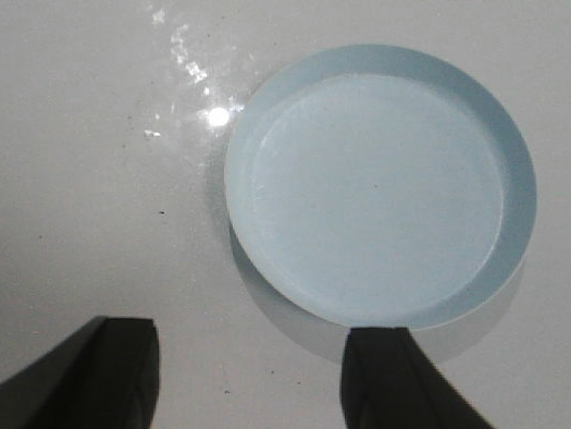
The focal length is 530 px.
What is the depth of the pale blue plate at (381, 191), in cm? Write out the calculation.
Actual size ≈ 18.9 cm
Opposite edges: (225, 183), (535, 188)
Apparent size = sqrt((535 - 225)^2 + (188 - 183)^2) = 310 px
Distance = focal length * actual size / apparent size = 530 * 18.9 / 310 = 32.3 cm
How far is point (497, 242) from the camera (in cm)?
32.6
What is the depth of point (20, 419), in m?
0.074
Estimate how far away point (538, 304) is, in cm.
31.5
